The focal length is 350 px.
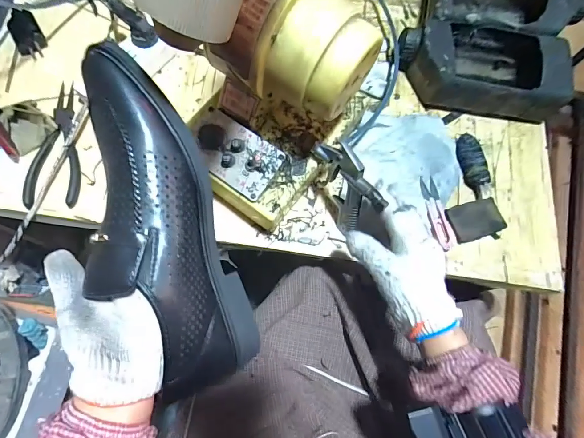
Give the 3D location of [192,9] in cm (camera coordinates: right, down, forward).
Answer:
(-5.7, -11.8, 19.5)

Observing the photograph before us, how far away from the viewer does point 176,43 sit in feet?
0.71

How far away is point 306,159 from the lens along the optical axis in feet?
1.41

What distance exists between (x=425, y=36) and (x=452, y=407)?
462 millimetres

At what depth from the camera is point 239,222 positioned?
45.9 cm

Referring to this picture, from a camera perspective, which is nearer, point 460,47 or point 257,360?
point 257,360

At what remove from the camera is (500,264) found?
46.8 cm

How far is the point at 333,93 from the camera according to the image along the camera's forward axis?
31.9cm

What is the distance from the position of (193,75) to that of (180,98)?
0.05m

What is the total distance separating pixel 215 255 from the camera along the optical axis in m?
0.28

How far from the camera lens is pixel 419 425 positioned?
0.29 meters

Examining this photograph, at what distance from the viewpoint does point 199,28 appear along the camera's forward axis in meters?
0.20

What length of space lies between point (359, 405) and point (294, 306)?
0.14 meters

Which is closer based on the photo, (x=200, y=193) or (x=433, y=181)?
(x=200, y=193)

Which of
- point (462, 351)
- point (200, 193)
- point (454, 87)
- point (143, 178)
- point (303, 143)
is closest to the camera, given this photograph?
point (143, 178)

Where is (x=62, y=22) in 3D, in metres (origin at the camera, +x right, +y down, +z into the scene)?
(-0.359, -0.307, 0.524)

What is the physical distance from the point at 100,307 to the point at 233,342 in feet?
0.35

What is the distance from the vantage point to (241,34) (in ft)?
1.01

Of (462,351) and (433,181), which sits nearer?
(462,351)

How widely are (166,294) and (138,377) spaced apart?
0.06 m

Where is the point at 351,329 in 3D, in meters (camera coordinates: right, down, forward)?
(0.074, 0.141, 0.444)

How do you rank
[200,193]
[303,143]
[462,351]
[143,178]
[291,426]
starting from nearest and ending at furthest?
[143,178]
[200,193]
[462,351]
[291,426]
[303,143]
